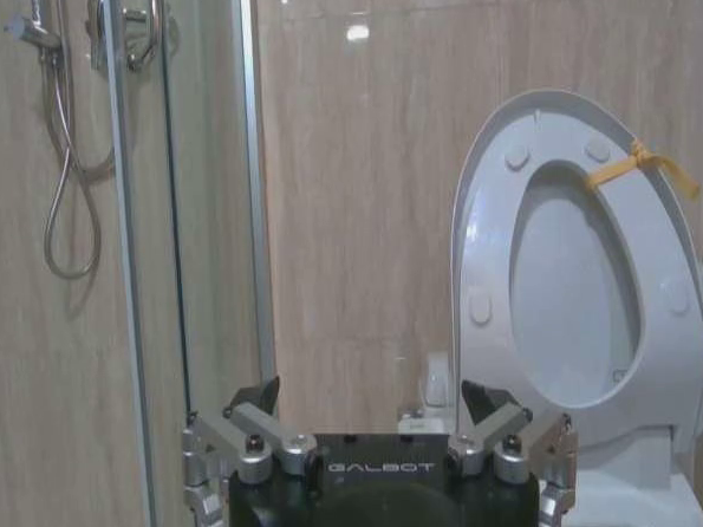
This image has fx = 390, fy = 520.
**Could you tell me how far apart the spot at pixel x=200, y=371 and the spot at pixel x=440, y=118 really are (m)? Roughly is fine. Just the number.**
0.69

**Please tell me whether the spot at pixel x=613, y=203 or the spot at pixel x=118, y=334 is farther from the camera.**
spot at pixel x=118, y=334

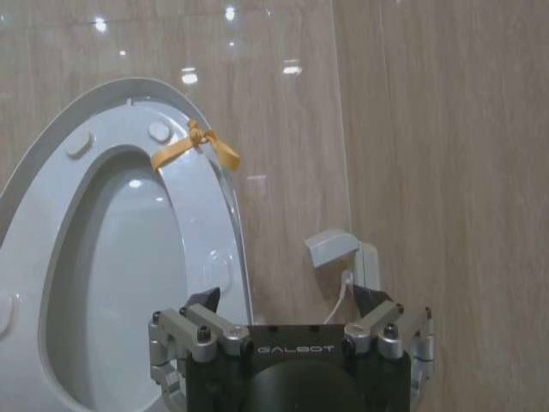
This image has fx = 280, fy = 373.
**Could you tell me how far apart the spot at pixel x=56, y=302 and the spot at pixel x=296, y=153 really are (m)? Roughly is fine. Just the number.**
0.56

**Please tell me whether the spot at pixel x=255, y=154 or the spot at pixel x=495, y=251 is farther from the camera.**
spot at pixel x=255, y=154

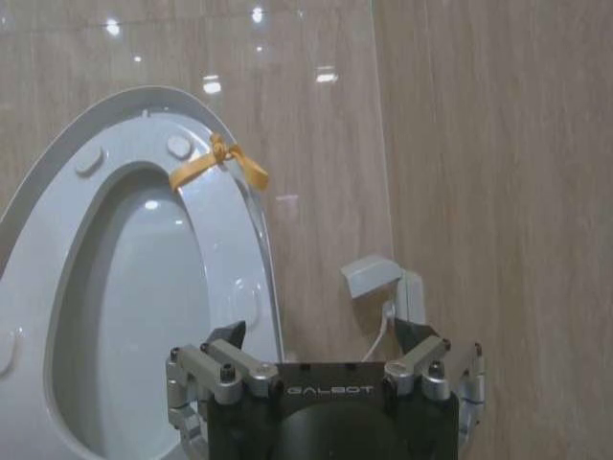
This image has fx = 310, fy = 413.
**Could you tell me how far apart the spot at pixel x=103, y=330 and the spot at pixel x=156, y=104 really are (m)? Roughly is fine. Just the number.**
0.27

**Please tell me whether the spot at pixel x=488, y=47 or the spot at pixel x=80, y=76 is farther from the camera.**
spot at pixel x=80, y=76

